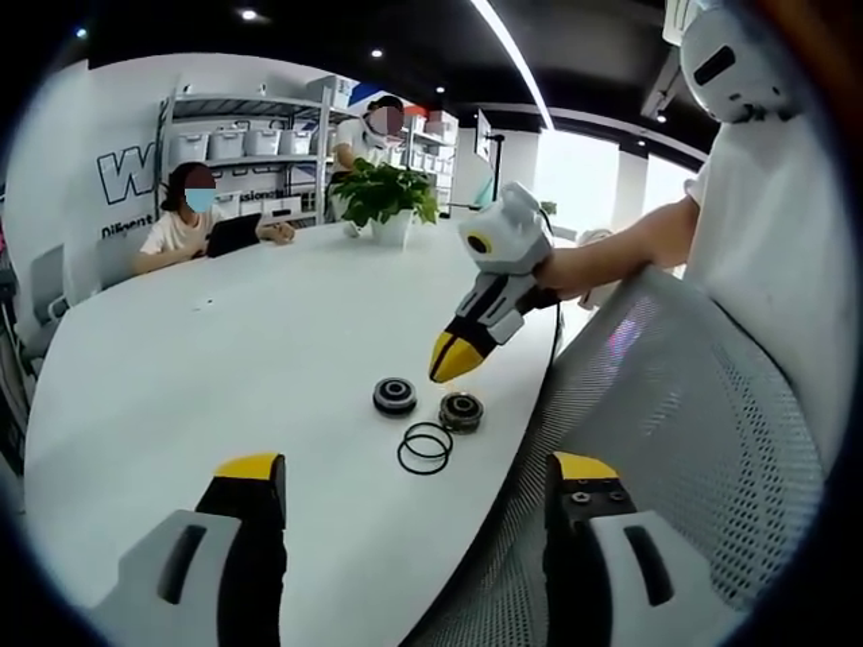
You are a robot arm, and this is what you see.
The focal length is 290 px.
Input: Under the convention that brightness falls off with distance from the lens in a depth image, which object shows up more brightly, the potted plant or the metal wheel?
[A] the potted plant [B] the metal wheel
Output: [B]
Input: If someone denied that the potted plant is farther from the camera than the metal wheel, would they be right or wrong?
[A] right [B] wrong
Output: [B]
